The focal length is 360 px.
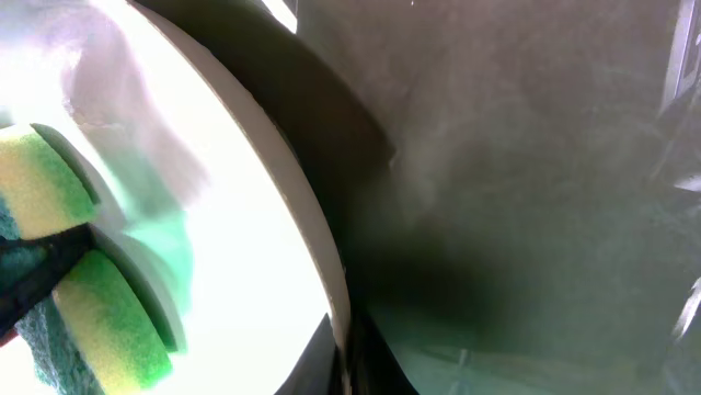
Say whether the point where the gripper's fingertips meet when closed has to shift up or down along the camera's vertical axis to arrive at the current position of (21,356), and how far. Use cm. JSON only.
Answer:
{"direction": "down", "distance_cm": 3.1}

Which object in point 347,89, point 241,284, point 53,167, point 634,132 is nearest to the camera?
point 634,132

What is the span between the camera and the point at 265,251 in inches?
3.99

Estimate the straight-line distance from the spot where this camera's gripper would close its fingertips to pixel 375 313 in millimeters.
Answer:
8

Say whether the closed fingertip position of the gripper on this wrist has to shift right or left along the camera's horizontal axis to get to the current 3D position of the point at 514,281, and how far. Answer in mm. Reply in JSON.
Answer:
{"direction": "right", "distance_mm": 35}

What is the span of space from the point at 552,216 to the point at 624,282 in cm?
1.7

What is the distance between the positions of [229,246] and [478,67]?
0.084 meters

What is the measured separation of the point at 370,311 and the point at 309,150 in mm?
45

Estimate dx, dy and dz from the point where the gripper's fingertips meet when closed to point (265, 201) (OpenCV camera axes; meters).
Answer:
(-0.022, -0.033, 0.000)

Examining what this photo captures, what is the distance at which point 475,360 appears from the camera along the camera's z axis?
0.085m

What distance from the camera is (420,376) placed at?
3.74 inches

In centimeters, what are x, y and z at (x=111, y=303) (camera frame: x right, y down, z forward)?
(-9.0, 4.1, 13.5)

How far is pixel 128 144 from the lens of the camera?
11.6 cm

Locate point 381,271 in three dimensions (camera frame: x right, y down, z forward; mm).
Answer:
(9, 19, 89)

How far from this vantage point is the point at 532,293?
7.3 centimetres

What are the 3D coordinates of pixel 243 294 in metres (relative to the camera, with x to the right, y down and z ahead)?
(-0.033, 0.031, 0.112)

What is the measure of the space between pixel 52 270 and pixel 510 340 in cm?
15.7

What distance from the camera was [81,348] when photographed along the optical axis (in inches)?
5.14

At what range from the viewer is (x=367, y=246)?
8.8cm

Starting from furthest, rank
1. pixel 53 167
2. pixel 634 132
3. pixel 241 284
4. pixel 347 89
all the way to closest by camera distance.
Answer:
pixel 53 167 > pixel 241 284 > pixel 347 89 > pixel 634 132

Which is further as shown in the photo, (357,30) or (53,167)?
(53,167)

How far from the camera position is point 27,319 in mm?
136

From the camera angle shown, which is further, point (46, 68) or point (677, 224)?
point (46, 68)

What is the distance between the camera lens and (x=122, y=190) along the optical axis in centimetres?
12.8

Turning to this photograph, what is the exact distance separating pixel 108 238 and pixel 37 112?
0.054 m

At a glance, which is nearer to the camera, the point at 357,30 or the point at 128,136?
the point at 357,30

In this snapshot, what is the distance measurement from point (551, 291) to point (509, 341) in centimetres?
1.7
